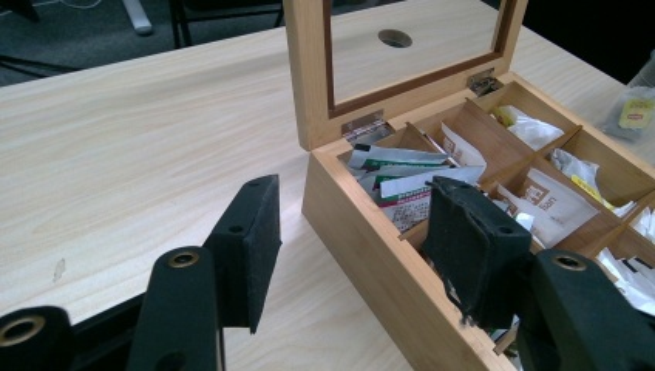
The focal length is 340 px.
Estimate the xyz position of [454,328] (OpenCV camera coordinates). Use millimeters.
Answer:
(62, 70, 163)

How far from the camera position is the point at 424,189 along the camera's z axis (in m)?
0.207

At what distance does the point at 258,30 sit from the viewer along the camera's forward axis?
1542 millimetres

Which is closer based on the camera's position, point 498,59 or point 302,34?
point 302,34

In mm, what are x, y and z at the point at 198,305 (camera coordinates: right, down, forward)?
(-22, 20, 56)

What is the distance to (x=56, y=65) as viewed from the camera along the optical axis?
1245 millimetres

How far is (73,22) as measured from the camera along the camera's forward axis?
1.437 metres

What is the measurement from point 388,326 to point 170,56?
0.363m

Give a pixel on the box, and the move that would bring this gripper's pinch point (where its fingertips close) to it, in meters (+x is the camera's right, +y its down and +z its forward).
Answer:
(363,232), offset (0.012, 0.021, 0.090)

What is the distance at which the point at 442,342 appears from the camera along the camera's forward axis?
0.176 metres

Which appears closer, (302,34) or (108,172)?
(302,34)

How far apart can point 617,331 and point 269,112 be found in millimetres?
328

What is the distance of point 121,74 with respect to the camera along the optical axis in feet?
1.149

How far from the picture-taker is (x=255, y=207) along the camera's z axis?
0.083 metres

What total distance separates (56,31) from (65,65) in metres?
0.248

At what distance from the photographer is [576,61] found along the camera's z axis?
0.504m

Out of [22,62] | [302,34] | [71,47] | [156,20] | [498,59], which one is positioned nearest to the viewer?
[302,34]

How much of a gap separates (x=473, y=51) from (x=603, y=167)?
143 mm
